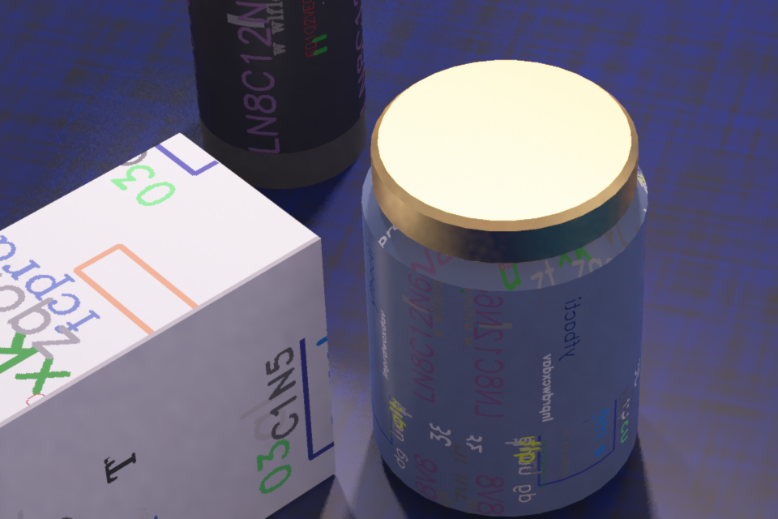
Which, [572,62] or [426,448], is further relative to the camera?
[572,62]

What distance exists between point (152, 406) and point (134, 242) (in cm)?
4.5

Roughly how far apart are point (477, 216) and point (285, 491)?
0.119 metres

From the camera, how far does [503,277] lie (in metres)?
0.687

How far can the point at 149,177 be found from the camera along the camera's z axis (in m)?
0.725

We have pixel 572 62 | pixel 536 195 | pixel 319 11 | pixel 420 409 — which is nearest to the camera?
pixel 536 195

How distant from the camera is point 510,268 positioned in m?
0.687

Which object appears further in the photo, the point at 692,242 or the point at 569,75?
the point at 692,242

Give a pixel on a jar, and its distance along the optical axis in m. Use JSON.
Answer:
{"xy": [505, 286], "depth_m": 0.686}

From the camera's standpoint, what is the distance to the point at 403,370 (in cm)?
72.3

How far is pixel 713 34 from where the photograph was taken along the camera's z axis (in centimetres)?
91.7

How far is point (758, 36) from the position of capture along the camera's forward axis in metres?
0.916

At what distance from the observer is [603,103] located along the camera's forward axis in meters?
0.711

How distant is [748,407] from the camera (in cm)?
78.1

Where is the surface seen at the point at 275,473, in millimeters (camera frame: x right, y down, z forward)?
(-32, 60, 745)

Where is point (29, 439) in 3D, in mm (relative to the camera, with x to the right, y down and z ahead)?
(-91, 45, 666)

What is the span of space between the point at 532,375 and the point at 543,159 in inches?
2.31

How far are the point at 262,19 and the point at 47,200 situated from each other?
102 mm
